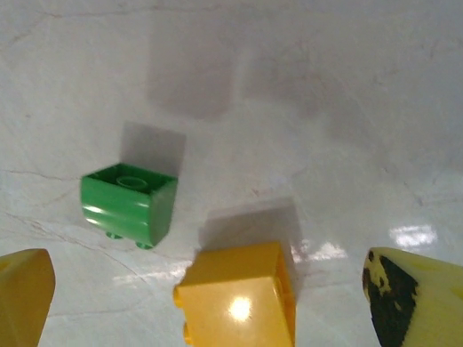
(1) Someone told to hand over the left one of the green lego at (x=128, y=200) and the orange lego at (x=235, y=295), as seen in this photo, gives the green lego at (x=128, y=200). Was that wrong?
Solution: no
(2) With the camera held level facing south, which way from centre lies the green lego at (x=128, y=200), east or west?
Solution: east
